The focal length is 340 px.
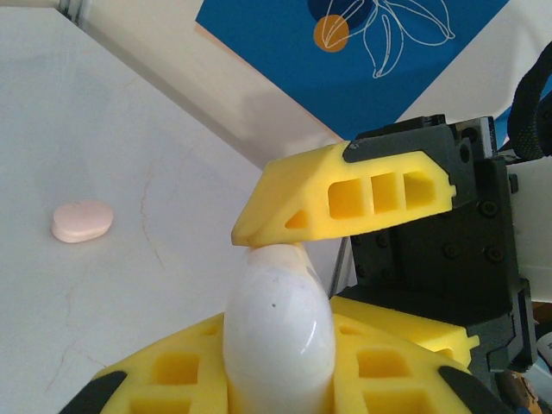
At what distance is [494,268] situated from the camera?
11.6cm

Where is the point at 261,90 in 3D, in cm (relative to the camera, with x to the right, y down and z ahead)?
(-2.9, -23.1, 67.3)

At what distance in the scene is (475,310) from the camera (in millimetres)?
117

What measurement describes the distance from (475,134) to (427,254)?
0.049 meters

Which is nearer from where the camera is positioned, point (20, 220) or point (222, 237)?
point (20, 220)

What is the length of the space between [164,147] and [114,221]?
18.3 centimetres

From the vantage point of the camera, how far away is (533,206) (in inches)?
4.63

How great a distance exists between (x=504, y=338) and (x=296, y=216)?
0.269 ft

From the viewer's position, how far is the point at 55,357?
11.12 inches

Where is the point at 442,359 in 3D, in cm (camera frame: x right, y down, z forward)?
(3.1, 2.8, 6.3)

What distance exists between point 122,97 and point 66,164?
20.3 cm

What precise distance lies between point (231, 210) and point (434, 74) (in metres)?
0.412

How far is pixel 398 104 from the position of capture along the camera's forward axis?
612 millimetres

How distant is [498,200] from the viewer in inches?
4.37

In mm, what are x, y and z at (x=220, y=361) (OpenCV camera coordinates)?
(-11, 29, 64)

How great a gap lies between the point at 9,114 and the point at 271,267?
50.2 cm

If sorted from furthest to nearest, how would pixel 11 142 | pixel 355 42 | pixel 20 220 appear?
pixel 355 42
pixel 11 142
pixel 20 220

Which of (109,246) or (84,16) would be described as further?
(84,16)

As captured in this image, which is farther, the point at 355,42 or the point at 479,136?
the point at 355,42

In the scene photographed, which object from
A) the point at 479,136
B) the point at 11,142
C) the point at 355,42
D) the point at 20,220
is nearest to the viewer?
the point at 479,136

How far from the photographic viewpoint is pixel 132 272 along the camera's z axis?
0.373 metres

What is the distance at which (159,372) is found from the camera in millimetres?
66

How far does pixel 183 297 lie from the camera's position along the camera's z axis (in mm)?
388
